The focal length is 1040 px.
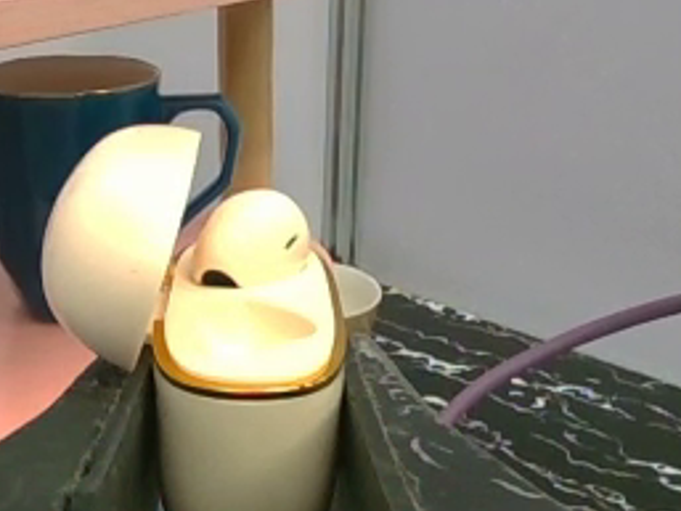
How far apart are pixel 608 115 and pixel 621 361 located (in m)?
0.210

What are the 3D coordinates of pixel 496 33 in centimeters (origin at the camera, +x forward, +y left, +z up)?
(93.3, -13.8, 20.0)

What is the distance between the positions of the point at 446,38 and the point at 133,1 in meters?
0.645

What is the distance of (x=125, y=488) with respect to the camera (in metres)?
0.097

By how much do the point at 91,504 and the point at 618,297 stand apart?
88.5 centimetres

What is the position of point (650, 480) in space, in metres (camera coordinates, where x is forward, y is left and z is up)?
(0.720, -0.208, -0.152)

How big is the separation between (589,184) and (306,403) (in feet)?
2.746

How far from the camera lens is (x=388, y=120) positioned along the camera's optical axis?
1036 millimetres

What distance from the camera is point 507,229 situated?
982 mm

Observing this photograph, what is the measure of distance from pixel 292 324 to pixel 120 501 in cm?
3.2

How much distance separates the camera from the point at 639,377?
0.855 metres

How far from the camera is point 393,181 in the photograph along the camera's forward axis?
1056 millimetres

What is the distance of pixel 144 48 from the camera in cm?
85.2

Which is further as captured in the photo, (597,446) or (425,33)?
(425,33)

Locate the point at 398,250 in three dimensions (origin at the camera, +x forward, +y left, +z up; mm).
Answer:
(1075, -58, 6)

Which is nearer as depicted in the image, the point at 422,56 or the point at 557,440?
the point at 557,440

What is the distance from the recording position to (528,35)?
913 mm

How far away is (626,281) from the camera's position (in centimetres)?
92.0

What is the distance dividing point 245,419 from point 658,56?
80.2 centimetres

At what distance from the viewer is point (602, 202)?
914 mm
